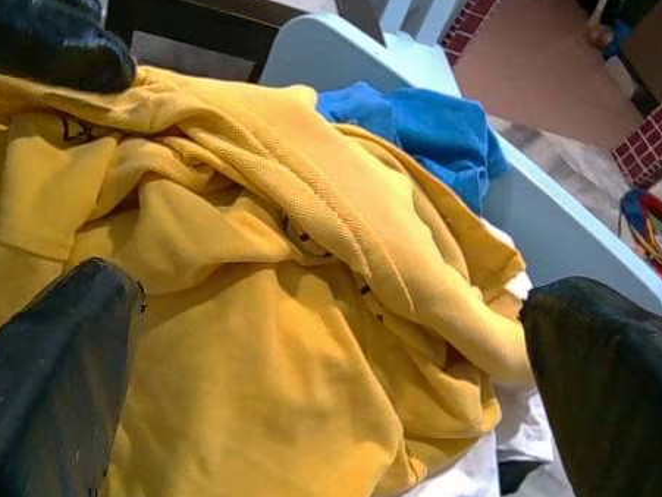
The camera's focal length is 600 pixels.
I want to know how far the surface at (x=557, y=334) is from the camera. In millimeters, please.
93 mm
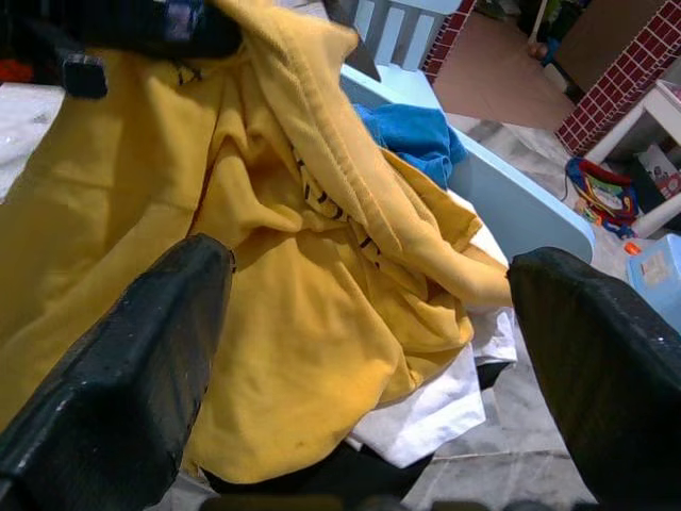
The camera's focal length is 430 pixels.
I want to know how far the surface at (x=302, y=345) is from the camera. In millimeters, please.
222 mm
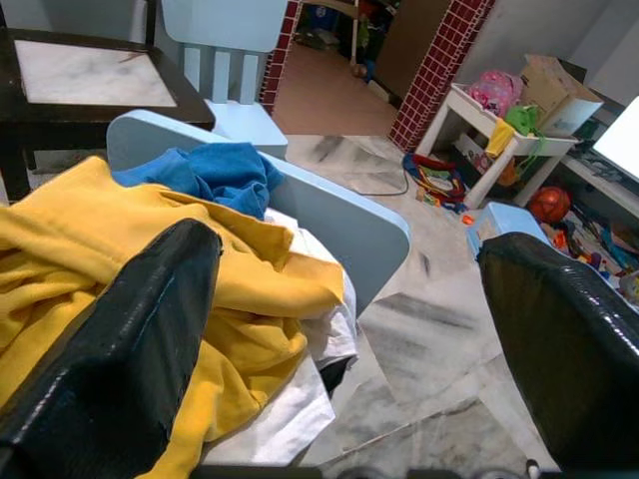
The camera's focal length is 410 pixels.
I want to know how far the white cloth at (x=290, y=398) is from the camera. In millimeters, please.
274 mm
